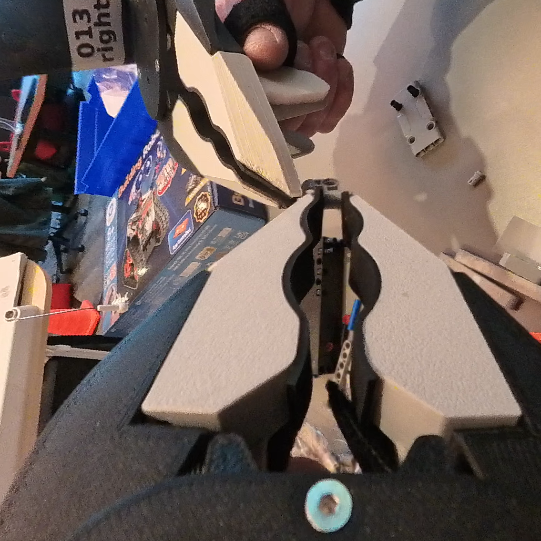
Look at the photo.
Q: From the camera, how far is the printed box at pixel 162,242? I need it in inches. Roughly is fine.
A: 18
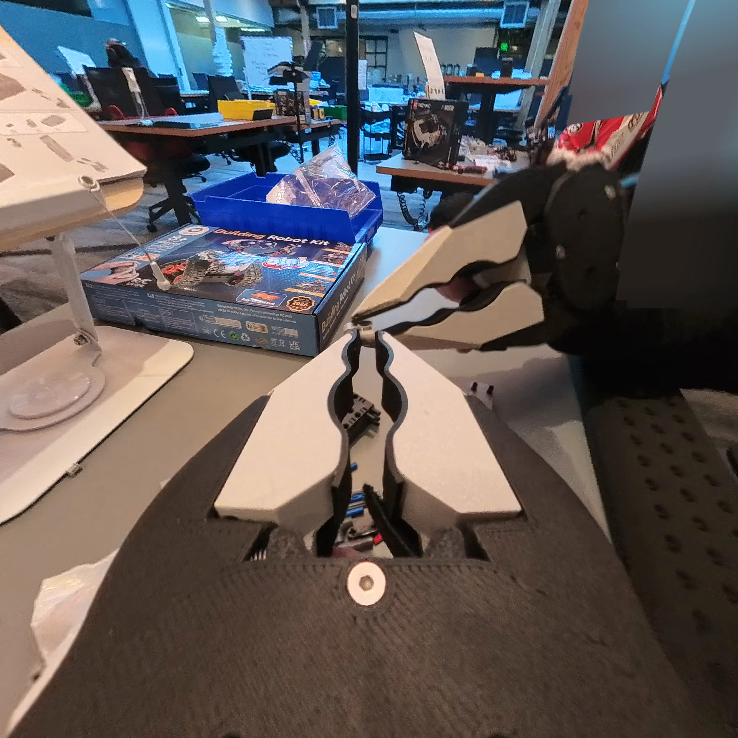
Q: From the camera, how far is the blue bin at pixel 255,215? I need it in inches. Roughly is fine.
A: 20
